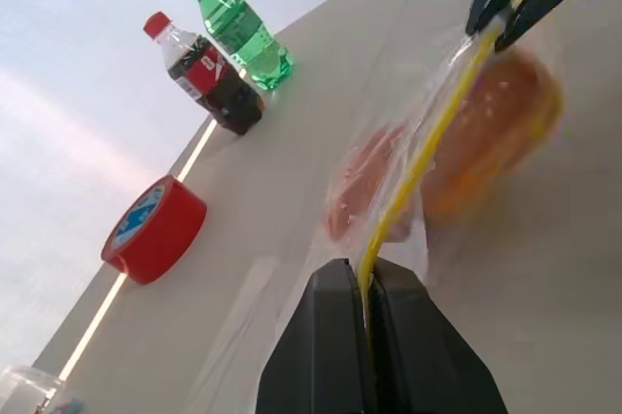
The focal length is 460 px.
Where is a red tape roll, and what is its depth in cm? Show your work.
Location: (162, 223)
Endpoints: (123, 271), (188, 190)
Size in the image = √((188 - 123)² + (271 - 190)²) = 104 px
Physical size ≈ 10.2 cm
Distance = focal length · physical size / size in the image = 460 · 10.2 / 104 = 45.1 cm
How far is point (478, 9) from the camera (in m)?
0.130
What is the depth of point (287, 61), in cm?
57.4
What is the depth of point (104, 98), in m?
0.762
